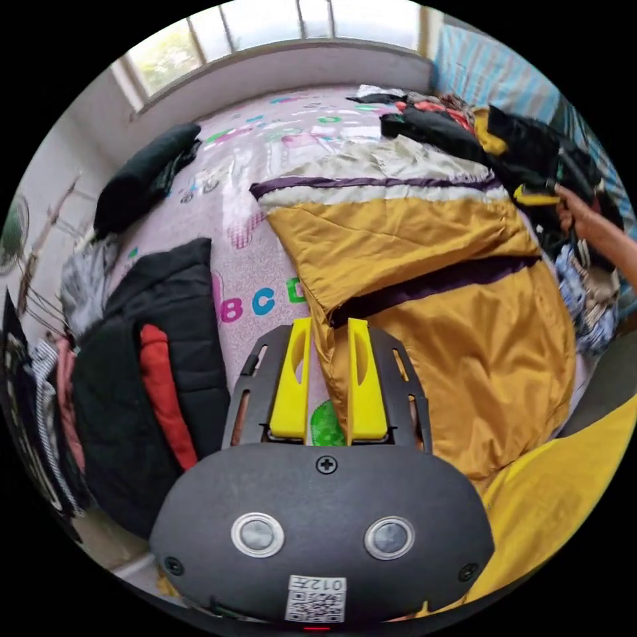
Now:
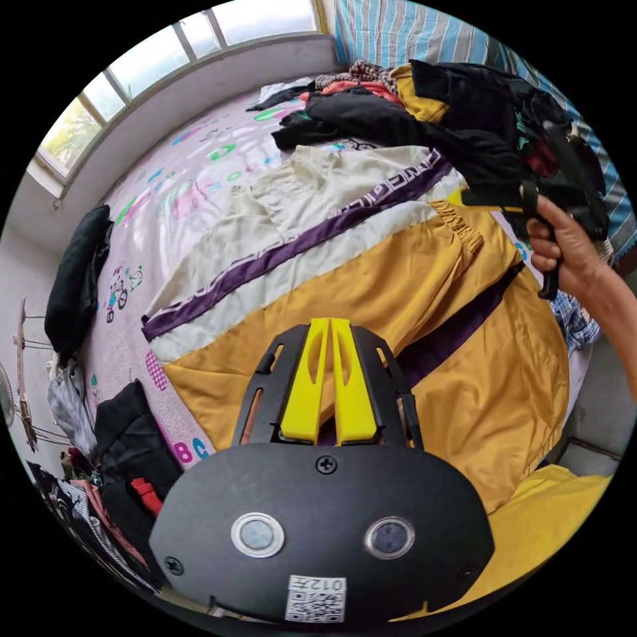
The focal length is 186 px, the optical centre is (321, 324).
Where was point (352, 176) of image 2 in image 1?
[434, 165]
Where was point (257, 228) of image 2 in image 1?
[367, 168]
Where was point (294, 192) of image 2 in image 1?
[394, 160]
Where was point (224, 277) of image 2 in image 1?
[345, 180]
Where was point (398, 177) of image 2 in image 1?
[465, 177]
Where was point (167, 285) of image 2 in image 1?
[285, 174]
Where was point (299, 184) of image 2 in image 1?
[398, 157]
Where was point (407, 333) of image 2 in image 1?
[469, 244]
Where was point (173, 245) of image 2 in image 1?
[284, 160]
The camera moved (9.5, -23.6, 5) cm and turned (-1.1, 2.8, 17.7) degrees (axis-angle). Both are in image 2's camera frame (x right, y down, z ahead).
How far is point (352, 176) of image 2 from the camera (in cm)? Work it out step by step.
Same point in image 1: (434, 165)
Lens distortion: too large to triangulate
Estimated depth: about 30.8 cm
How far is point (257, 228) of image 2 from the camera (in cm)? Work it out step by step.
Same point in image 1: (367, 168)
Lens distortion: too large to triangulate
Estimated depth: about 30.3 cm
